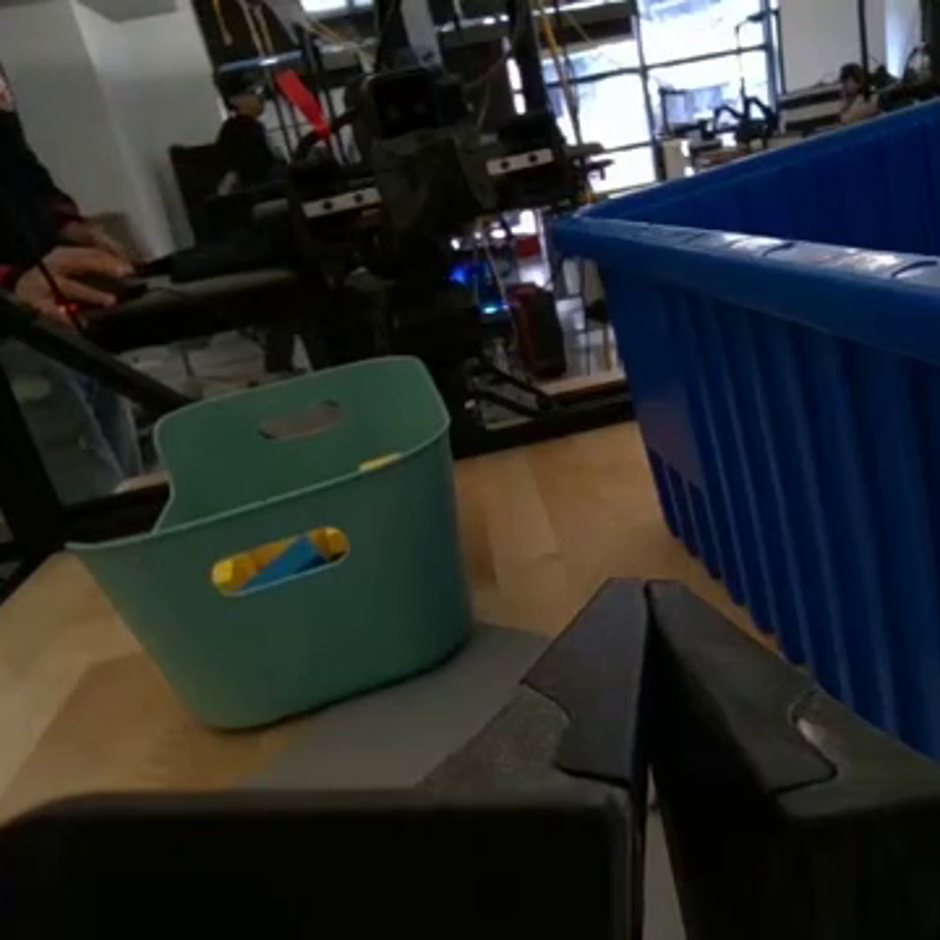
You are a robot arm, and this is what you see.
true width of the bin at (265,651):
16 centimetres
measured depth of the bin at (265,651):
40 centimetres
